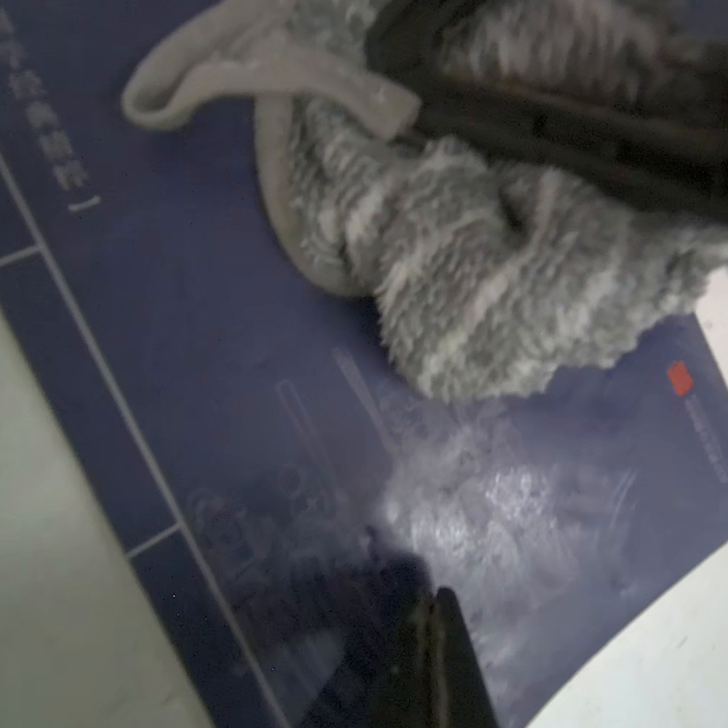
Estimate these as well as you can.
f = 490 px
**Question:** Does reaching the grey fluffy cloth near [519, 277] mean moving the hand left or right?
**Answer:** Right.

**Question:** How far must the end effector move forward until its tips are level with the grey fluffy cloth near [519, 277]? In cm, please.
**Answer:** 1.6 cm.

